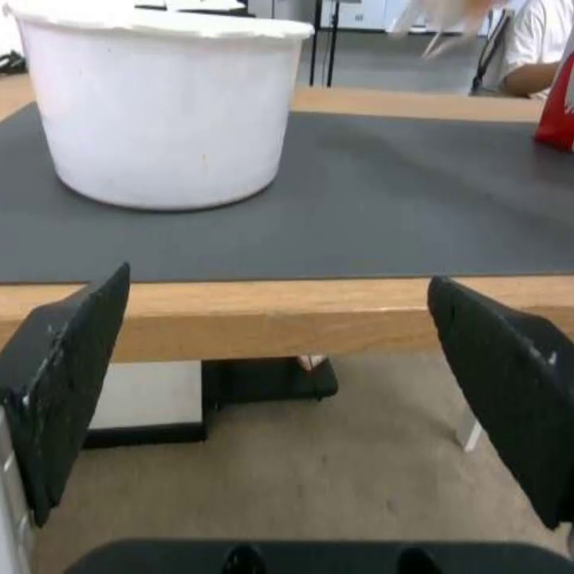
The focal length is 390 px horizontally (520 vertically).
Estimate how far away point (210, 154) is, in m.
0.273
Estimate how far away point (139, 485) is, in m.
1.067
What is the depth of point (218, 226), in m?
0.278
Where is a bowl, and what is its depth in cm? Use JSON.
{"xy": [160, 103], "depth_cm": 24.3}
